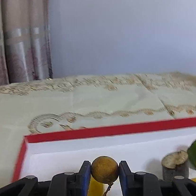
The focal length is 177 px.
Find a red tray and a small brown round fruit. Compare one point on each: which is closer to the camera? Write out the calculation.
Red tray: at (113, 129), depth ≈ 26.3 cm
Small brown round fruit: at (105, 169), depth ≈ 13.8 cm
Compare the depths: 13.8 < 26.3
Closer to the camera: small brown round fruit
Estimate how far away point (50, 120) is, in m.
0.337
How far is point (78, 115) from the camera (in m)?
0.354
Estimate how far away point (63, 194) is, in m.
0.077
